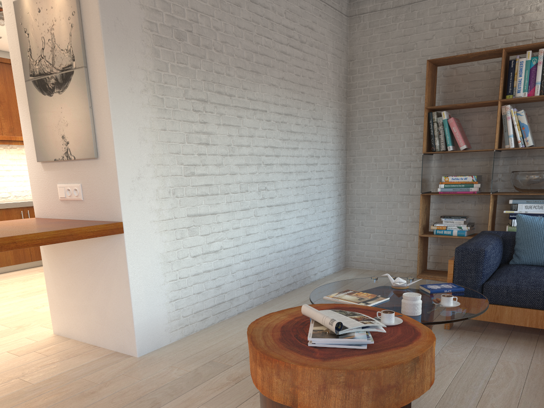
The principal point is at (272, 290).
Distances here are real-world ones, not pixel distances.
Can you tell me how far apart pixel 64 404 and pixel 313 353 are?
147 centimetres

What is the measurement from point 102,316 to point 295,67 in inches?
114

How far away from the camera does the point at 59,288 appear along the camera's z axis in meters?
3.49

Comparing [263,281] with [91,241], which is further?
[263,281]

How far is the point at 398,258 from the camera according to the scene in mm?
5423

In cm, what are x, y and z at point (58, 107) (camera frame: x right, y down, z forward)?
(-137, -118, 298)

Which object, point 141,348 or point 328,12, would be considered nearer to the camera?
point 141,348

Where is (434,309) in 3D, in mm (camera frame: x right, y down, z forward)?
(916, 111, 2605)

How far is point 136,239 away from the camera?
9.92 ft

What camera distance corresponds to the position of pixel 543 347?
10.2 ft

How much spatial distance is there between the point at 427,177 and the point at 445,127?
52 centimetres

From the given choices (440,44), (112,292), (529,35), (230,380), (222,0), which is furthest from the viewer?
(440,44)

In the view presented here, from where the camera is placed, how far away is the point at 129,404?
250cm

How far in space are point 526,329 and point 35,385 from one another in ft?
11.1

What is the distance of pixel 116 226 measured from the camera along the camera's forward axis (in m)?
2.88

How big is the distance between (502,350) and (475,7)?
3428mm

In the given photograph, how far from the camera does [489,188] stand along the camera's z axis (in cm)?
473

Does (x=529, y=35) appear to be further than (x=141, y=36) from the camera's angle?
Yes

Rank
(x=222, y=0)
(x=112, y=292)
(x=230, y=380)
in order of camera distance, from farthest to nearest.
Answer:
(x=222, y=0) → (x=112, y=292) → (x=230, y=380)

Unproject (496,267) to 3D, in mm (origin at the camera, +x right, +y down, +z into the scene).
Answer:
(1718, -175, 3545)

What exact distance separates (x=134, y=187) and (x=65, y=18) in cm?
105

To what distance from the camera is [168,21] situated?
3.05m

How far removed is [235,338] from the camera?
3.46 meters
